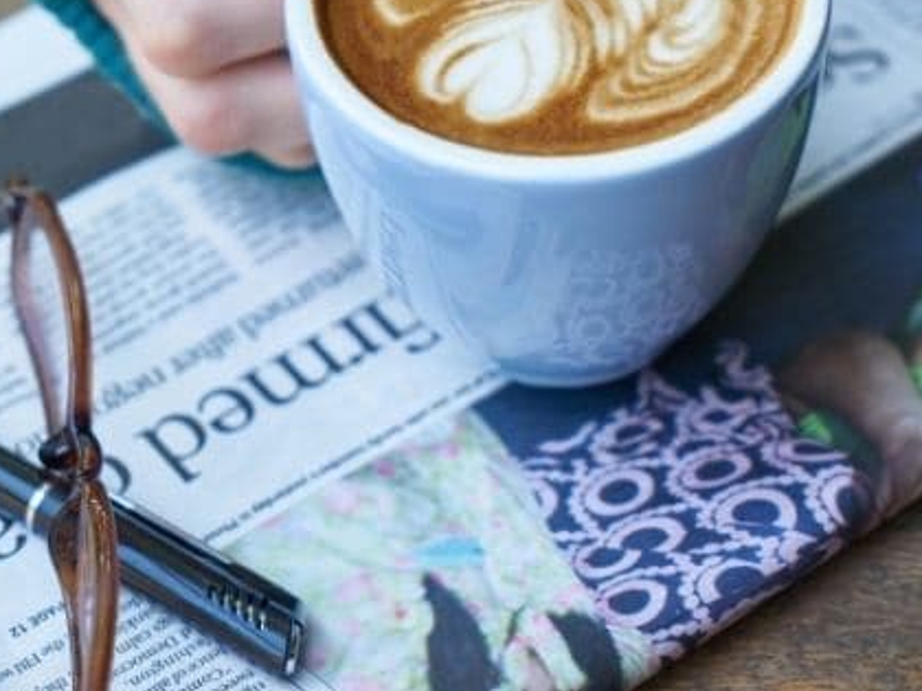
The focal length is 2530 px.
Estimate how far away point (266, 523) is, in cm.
52.0
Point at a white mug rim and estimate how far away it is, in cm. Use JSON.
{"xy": [556, 165], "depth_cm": 45.9}
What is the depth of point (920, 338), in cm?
54.3
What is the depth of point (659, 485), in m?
0.52
